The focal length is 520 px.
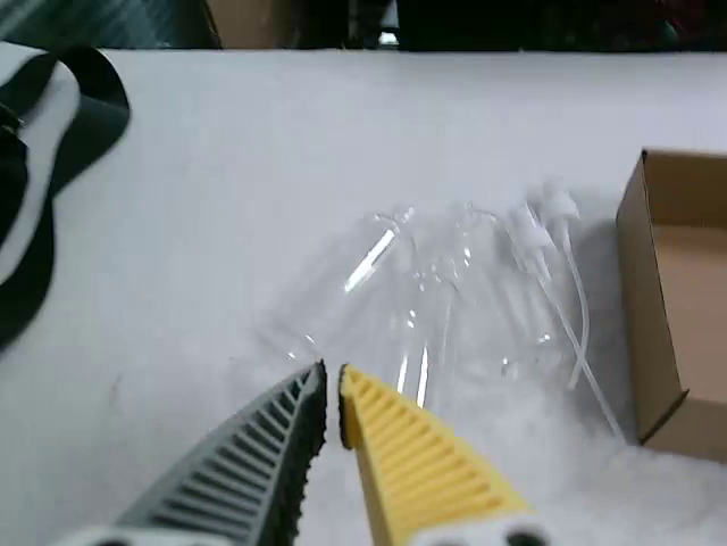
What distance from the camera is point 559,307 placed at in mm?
302

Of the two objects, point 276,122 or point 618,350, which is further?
point 276,122

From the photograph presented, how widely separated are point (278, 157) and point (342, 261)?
107 mm

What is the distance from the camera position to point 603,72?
16.86 inches

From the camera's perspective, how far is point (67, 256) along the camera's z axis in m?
0.34

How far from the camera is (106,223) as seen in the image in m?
0.35

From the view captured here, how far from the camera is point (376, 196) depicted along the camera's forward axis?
357mm

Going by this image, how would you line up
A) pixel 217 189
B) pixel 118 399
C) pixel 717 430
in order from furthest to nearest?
pixel 217 189, pixel 118 399, pixel 717 430

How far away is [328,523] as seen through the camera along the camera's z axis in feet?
0.80

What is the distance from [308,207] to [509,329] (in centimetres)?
15.3

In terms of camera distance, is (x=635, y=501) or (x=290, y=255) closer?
(x=635, y=501)

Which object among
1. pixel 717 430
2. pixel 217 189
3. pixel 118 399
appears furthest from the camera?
pixel 217 189

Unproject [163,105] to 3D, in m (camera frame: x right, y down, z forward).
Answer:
(-0.154, -0.132, 0.422)

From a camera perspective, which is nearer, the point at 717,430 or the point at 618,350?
the point at 717,430

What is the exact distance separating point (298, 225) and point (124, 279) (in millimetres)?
114

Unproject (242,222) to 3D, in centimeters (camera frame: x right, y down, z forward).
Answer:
(-7.4, -3.1, 34.8)

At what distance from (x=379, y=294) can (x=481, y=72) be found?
0.768ft

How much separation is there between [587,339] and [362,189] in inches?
6.76

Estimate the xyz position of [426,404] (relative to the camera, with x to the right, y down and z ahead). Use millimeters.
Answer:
(39, 71, 271)

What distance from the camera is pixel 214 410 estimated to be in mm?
274

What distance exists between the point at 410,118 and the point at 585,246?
0.16 metres

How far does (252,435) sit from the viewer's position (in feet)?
0.33

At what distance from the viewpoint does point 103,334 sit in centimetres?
30.2
